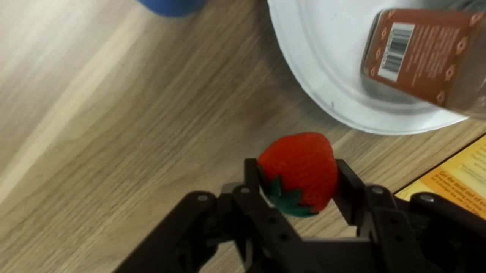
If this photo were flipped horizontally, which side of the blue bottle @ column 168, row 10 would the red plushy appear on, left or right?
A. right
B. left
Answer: B. left
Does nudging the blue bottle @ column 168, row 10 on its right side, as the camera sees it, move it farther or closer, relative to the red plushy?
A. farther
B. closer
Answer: A. farther
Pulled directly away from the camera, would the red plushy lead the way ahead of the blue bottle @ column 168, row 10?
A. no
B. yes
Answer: B. yes
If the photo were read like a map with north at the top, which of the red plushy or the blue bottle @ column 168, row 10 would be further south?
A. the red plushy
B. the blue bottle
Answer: A. the red plushy
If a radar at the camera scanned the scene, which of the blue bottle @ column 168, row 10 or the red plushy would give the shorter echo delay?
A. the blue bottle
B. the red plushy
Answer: A. the blue bottle
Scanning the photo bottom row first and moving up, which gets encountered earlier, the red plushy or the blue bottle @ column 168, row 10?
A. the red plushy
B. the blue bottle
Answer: A. the red plushy
